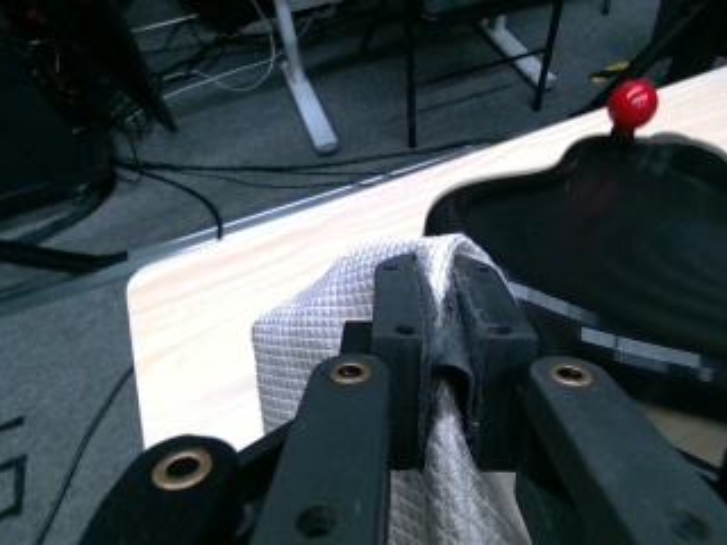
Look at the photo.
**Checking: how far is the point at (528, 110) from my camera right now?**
152.7 cm, roughly.

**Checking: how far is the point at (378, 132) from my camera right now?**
153.7 cm, roughly.

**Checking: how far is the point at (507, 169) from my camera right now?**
49.7 cm, roughly.

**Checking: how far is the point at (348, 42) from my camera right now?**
187.2 cm, roughly.

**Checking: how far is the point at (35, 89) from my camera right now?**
121.7 cm, roughly.

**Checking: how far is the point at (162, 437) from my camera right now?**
36.8 cm, roughly.

